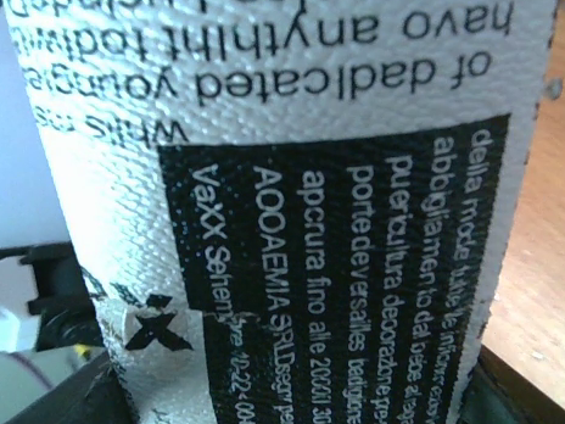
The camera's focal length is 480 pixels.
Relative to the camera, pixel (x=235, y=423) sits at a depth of 0.074 m.
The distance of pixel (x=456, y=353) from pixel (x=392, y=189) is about 0.031 m.
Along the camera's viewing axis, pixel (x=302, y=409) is 0.072 m out.
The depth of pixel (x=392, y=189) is 0.054 m.
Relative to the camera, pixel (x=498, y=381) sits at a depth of 0.074 m.
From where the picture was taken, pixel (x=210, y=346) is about 0.065 m away.
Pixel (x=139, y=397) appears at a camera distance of 0.075 m.
